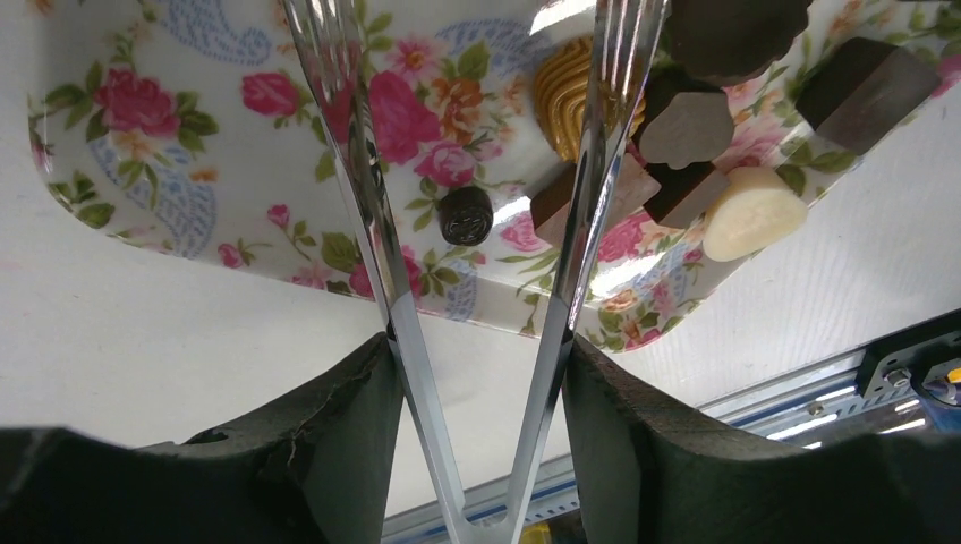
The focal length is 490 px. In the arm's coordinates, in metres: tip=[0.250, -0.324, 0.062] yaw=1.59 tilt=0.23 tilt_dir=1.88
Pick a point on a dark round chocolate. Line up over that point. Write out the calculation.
Dark round chocolate: at (465, 210)
Spot straight below the gripper: (459, 255)
Gap right in the picture: about 0.001 m
Gap up in the picture: about 0.025 m
Picture right, in the arm's axes = (cos(yaw), sin(yaw)) = (cos(1.59), sin(1.59)) = (-0.019, 1.000)
Picture up, in the arm's axes = (-sin(yaw), cos(yaw)) = (-1.000, -0.019)
Move = gap right * picture right + gap up * picture up = 0.001 * (-0.019, 1.000) + 0.025 * (-1.000, -0.019) = (-0.025, 0.001) m
Target = tip + move = (0.250, -0.324) + (-0.025, 0.001) = (0.225, -0.323) m
Distance to move = sqrt((-0.025)^2 + 0.001^2) = 0.025 m
Lined up to begin with (within 0.02 m)? 0.025 >= 0.02, so no
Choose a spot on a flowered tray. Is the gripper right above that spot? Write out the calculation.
Flowered tray: at (185, 161)
Spot straight below the gripper: (459, 255)
Gap right in the picture: about -0.072 m
Gap up in the picture: about 0.047 m
Picture right, in the arm's axes = (cos(yaw), sin(yaw)) = (cos(1.59), sin(1.59)) = (-0.019, 1.000)
Picture up, in the arm's axes = (-sin(yaw), cos(yaw)) = (-1.000, -0.019)
Move = gap right * picture right + gap up * picture up = -0.072 * (-0.019, 1.000) + 0.047 * (-1.000, -0.019) = (-0.046, -0.073) m
Target = tip + move = (0.250, -0.324) + (-0.046, -0.073) = (0.204, -0.397) m
Distance to move = sqrt((-0.046)^2 + (-0.073)^2) = 0.086 m
Lined up (within 0.02 m)? 0.086 >= 0.02, so no
